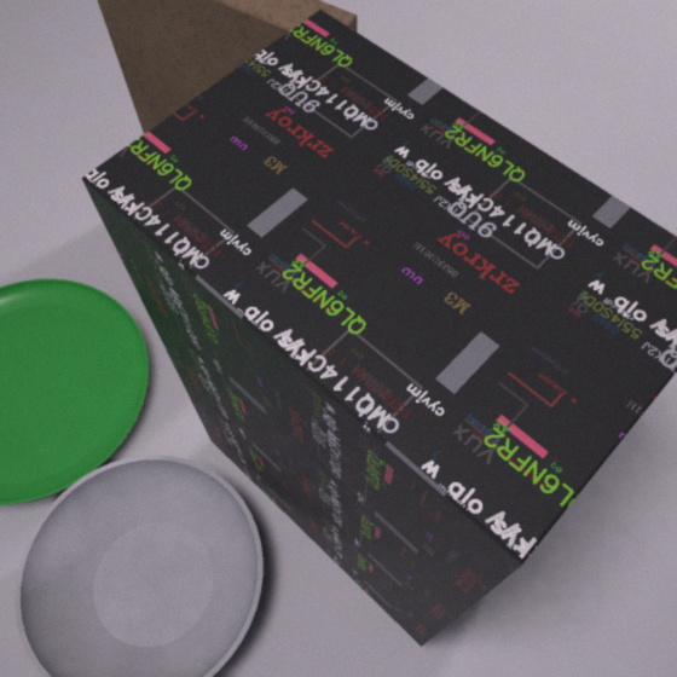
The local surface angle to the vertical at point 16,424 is 90 degrees.
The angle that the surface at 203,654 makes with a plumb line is 48 degrees.
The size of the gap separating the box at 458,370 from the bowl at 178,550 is 12 mm.
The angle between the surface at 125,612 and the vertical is 90 degrees.
